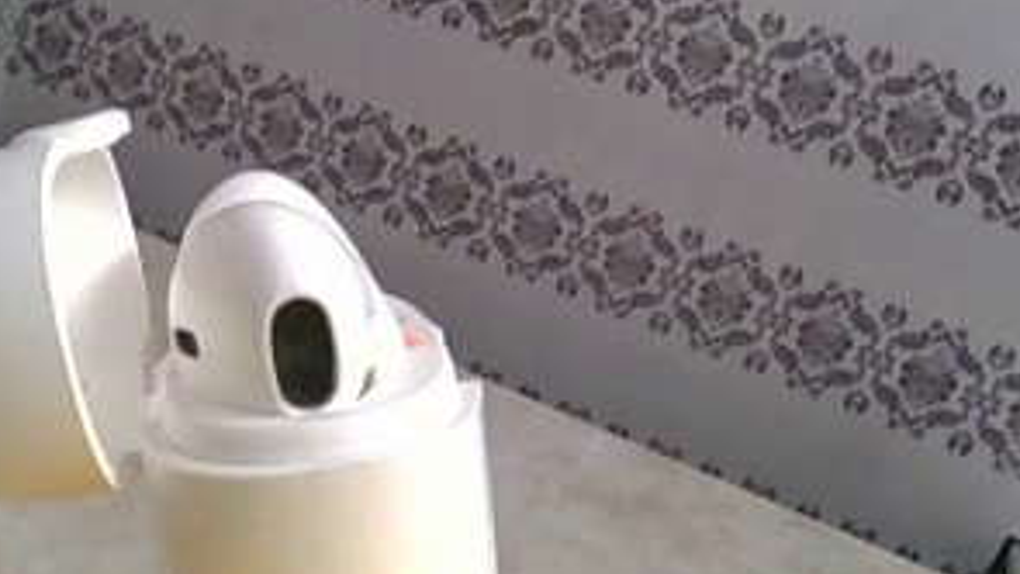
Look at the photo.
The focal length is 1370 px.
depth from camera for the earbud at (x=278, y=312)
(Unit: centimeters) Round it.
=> 8cm.
